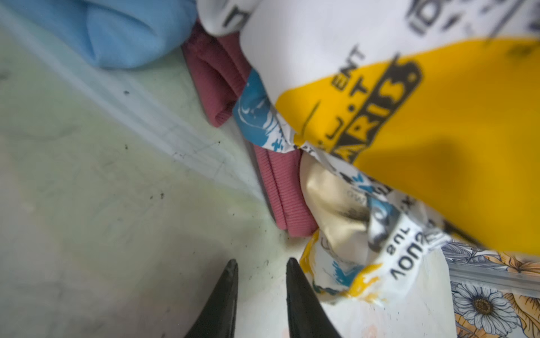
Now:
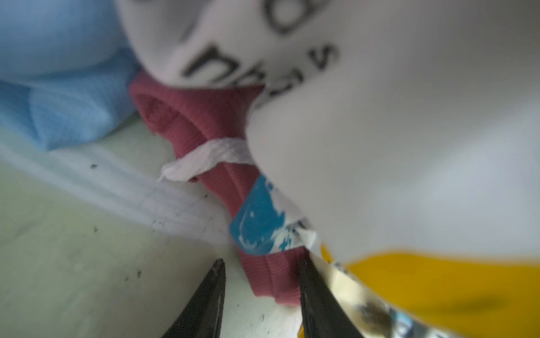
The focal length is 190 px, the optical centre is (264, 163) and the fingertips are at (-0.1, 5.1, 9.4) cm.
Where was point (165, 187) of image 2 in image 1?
[185, 126]
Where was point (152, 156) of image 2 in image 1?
[175, 96]
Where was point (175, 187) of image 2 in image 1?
[193, 128]
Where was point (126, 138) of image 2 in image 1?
[154, 76]
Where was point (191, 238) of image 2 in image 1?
[207, 176]
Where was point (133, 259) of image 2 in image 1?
[157, 181]
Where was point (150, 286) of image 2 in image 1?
[172, 210]
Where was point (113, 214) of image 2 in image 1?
[141, 137]
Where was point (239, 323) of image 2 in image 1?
[247, 263]
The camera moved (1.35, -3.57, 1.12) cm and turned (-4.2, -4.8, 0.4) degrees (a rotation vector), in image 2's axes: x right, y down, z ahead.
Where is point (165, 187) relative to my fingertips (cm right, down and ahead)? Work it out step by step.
Match in image 1: (185, 126)
Lens distortion: small
Without the rotation = (185, 126) rotated by (4.2, 4.8, -0.4) degrees = (202, 113)
Shift in y = 113 - 187 = -74 px
Pixels from centre = 113 - 163 = -50 px
Depth = (focal length · move down - pixels from centre · move ahead) / shift = (190 · (-3.57) - (-50) · 1.12) / (-74) = (-678.3 - (-56)) / (-74) = -622.3 / (-74) = 8.4 cm
Right of the camera = (x - centre x) · depth / focal length = (165 - 264) · 8.4 / 190 = -4.4 cm
Down from the camera = (y - centre y) · depth / focal length = (187 - 163) · 8.4 / 190 = 1.1 cm
From the fingertips = (right, down, depth) - fingertips = (-4.4, 1.1, 8.4) - (-0.1, 5.1, 9.4) = (-4.3, -4.0, -1.0) cm
Between the fingers? no
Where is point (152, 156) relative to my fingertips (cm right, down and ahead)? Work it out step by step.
Match in image 1: (175, 96)
Lens distortion: small
Without the rotation = (175, 96) rotated by (4.2, 4.8, -0.4) degrees = (191, 83)
Shift in y = 83 - 156 = -73 px
Pixels from centre = 83 - 163 = -80 px
Depth = (focal length · move down - pixels from centre · move ahead) / shift = (190 · (-3.57) - (-80) · 1.12) / (-73) = (-678.3 - (-89.6)) / (-73) = -588.7 / (-73) = 8.1 cm
Right of the camera = (x - centre x) · depth / focal length = (152 - 264) · 8.1 / 190 = -4.8 cm
Down from the camera = (y - centre y) · depth / focal length = (156 - 163) · 8.1 / 190 = -0.3 cm
From the fingertips = (right, down, depth) - fingertips = (-4.8, -0.3, 8.1) - (-0.1, 5.1, 9.4) = (-4.7, -5.4, -1.3) cm
Between the fingers? no
